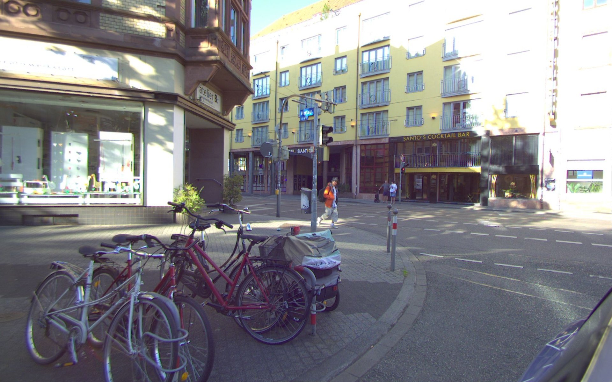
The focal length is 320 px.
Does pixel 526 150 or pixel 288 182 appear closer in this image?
pixel 526 150

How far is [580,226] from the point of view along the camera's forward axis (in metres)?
11.4

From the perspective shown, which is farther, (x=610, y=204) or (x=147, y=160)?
(x=610, y=204)

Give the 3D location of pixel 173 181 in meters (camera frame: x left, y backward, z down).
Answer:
(3.56, -8.76, -0.15)

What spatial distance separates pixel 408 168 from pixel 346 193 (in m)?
6.26

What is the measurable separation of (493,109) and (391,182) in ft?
28.1

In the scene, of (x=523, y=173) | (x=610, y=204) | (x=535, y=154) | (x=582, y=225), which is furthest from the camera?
(x=523, y=173)

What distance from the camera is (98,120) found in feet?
40.0

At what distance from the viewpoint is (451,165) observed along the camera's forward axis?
24.2 m

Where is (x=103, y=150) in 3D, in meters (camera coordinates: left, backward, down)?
(5.53, -8.81, -0.99)

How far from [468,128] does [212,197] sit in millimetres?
19680

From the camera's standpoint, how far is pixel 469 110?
77.2 ft

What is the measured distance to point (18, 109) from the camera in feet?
34.0

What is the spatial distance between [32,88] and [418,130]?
2407 centimetres

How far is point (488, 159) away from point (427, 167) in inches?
161

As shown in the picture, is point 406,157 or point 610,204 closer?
point 610,204

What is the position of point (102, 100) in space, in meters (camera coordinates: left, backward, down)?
(5.78, -9.15, -2.41)

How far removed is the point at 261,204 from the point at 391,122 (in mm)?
13834

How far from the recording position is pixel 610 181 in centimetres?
1896

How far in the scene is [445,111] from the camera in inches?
962

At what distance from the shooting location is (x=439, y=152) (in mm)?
24724

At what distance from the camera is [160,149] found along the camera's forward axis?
8620 millimetres

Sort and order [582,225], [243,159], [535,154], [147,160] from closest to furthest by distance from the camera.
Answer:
1. [147,160]
2. [582,225]
3. [535,154]
4. [243,159]
